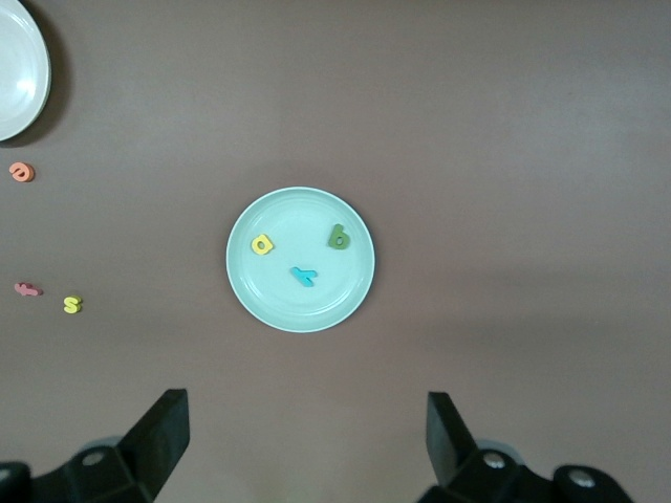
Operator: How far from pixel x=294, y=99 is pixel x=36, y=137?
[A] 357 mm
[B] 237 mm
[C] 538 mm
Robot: A
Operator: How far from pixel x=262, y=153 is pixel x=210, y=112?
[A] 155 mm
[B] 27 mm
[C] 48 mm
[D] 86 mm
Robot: D
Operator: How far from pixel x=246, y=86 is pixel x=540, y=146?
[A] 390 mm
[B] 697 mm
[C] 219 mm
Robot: A
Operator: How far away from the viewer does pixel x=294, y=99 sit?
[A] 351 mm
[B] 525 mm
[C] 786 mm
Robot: B
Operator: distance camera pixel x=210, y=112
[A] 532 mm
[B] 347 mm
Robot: A
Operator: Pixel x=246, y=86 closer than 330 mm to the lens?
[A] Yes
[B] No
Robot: B
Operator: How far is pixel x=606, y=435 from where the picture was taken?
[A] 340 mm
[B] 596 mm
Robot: B
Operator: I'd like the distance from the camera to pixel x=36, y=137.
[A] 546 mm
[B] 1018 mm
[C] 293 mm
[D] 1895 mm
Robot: A
